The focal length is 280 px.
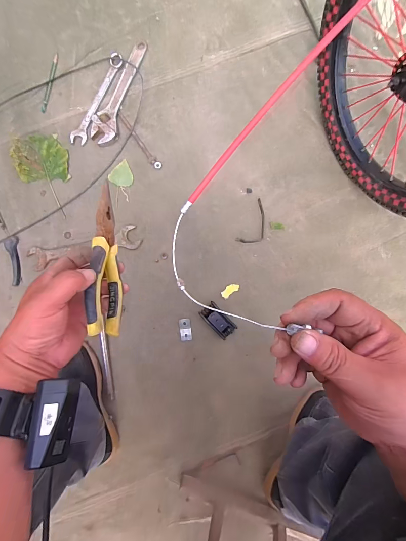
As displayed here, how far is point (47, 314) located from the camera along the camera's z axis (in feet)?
0.900

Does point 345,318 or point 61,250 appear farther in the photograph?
point 61,250

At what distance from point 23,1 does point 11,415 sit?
94.4 centimetres

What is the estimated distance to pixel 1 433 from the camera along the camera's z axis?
0.789ft

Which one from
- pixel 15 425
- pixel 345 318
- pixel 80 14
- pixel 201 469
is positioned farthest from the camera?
pixel 80 14

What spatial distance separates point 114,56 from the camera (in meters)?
0.701

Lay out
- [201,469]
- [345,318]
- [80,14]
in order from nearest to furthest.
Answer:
[345,318], [201,469], [80,14]

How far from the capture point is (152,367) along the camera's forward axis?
0.664 metres

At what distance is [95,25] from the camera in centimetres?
70.9

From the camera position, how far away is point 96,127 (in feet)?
2.248

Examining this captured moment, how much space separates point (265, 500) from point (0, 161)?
3.236ft

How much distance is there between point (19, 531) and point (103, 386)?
43.9 centimetres

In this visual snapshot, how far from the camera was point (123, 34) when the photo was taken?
70.9 cm

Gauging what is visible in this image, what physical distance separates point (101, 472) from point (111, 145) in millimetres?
759

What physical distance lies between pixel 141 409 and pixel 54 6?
1.003 m

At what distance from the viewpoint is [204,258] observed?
2.293 ft

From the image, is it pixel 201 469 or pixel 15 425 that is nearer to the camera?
pixel 15 425

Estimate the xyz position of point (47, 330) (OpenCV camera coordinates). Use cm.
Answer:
(-15.2, 5.8, 27.7)

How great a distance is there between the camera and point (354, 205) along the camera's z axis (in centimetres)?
68.5

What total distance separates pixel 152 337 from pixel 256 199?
0.417 metres

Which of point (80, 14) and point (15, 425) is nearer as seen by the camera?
point (15, 425)

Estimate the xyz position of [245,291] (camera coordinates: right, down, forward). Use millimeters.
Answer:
(102, 51, 679)

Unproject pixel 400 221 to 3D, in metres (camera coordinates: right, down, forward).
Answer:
(0.473, -0.117, 0.682)
